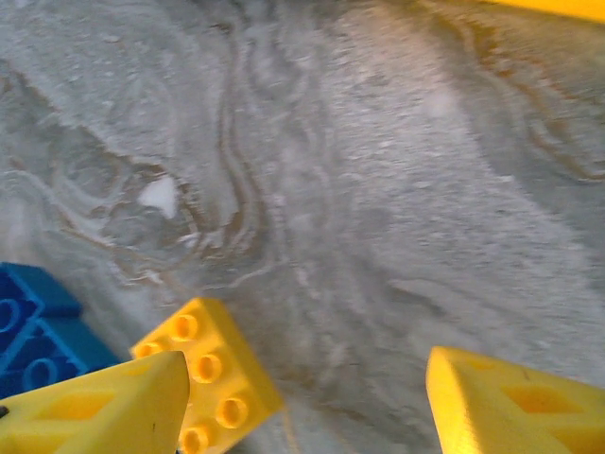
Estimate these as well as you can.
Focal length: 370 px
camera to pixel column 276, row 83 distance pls 6.7 inches
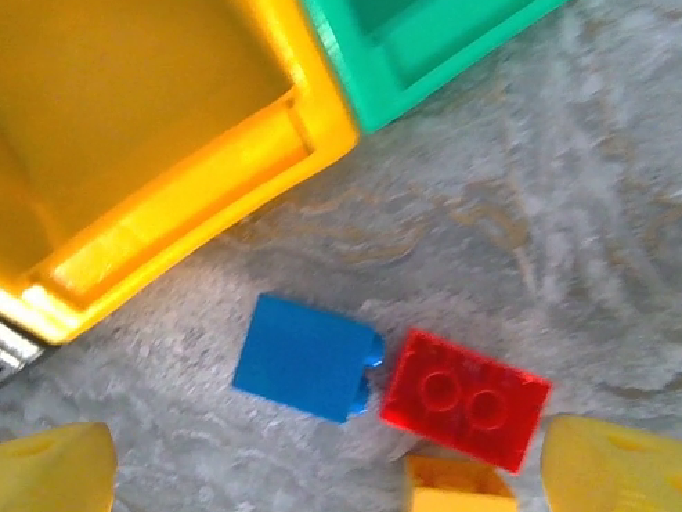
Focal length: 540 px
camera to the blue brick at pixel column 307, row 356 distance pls 6.7 inches
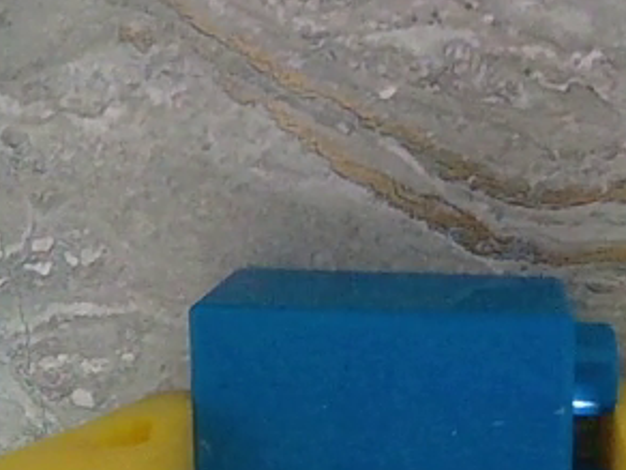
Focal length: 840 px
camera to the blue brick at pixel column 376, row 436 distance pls 3.4 inches
